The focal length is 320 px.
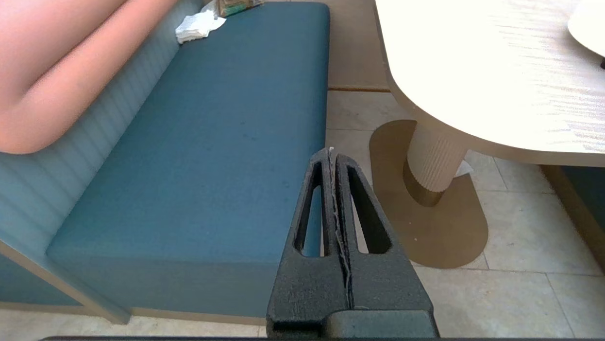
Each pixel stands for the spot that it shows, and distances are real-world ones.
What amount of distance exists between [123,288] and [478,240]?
1.135 metres

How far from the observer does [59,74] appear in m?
0.574

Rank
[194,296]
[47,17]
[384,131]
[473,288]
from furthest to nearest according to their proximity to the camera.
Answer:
[384,131], [473,288], [194,296], [47,17]

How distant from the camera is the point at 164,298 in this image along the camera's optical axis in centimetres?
75.1

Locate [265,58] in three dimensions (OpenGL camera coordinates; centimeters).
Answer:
(-11.8, 36.4, -103.0)

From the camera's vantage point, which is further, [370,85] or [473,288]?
[370,85]

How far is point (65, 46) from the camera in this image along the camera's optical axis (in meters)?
0.584

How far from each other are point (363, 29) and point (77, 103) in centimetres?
126.7

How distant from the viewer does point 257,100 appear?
88.0 centimetres

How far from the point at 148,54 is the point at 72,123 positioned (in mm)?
434

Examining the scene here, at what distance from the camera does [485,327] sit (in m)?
0.963

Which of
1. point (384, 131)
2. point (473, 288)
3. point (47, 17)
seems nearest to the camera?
point (47, 17)

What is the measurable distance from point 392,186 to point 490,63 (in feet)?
2.900

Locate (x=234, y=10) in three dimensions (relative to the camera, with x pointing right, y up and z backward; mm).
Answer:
(-277, 655, -1298)

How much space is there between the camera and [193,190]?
0.674 m

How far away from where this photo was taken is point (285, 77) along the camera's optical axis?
95.4cm

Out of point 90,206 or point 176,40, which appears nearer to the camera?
point 90,206

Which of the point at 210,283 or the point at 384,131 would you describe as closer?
the point at 210,283

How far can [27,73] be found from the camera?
20.64 inches

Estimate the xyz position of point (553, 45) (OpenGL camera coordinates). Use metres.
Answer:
(0.382, 0.189, -0.478)

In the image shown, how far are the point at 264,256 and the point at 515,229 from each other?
1.065 meters

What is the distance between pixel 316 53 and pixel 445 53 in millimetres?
655

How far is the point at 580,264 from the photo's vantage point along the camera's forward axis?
1.083 meters
